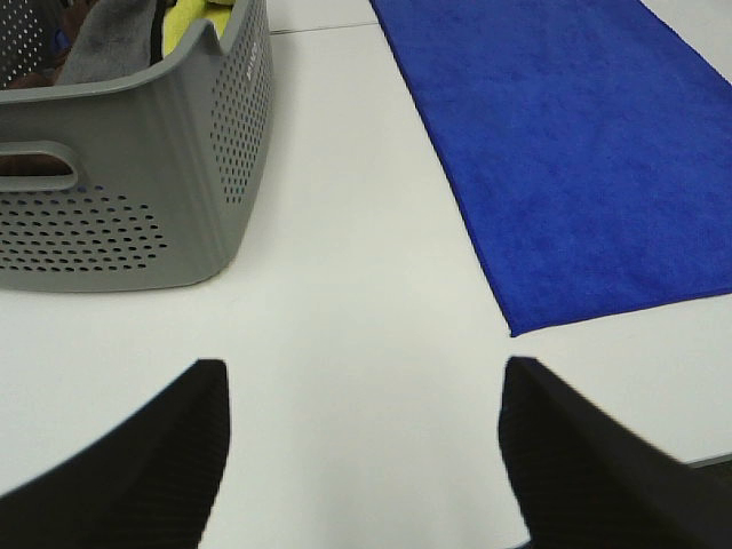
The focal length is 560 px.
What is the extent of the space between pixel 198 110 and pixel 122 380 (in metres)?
0.192

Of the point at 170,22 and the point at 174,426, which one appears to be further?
the point at 170,22

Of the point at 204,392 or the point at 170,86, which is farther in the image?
the point at 170,86

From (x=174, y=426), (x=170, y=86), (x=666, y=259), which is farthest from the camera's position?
(x=666, y=259)

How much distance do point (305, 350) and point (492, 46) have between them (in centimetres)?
41.5

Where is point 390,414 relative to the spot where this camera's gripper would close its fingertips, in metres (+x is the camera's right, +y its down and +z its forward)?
(0.017, 0.076, 0.248)

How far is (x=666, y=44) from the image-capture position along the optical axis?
61.9 centimetres

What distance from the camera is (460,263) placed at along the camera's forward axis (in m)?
0.447

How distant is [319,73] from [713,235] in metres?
0.406

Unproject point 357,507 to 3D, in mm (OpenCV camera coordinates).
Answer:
(-4, 151, 334)

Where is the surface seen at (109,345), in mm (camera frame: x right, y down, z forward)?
(-183, 69, 408)

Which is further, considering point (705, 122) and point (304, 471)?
point (705, 122)

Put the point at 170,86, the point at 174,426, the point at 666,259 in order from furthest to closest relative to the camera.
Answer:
1. the point at 666,259
2. the point at 170,86
3. the point at 174,426

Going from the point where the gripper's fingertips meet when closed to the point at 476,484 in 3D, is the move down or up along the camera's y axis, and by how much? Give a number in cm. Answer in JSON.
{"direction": "down", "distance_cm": 10.9}

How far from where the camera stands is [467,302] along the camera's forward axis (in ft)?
1.387

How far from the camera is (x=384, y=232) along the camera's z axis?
0.468 m

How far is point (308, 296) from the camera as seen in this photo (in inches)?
16.94

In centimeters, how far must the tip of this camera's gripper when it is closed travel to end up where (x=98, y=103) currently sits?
24.3

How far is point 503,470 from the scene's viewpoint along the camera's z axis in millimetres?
344

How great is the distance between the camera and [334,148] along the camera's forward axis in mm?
538

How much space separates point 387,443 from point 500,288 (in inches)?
5.73

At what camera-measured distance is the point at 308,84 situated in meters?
0.605

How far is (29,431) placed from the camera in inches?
14.51

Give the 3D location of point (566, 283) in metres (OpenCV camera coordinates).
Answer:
(0.153, 0.025, 0.429)

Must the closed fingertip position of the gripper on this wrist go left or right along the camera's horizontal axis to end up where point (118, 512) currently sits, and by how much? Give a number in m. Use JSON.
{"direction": "left", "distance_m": 0.029}

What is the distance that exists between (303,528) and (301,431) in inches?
2.26

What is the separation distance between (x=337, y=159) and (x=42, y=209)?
0.835 ft
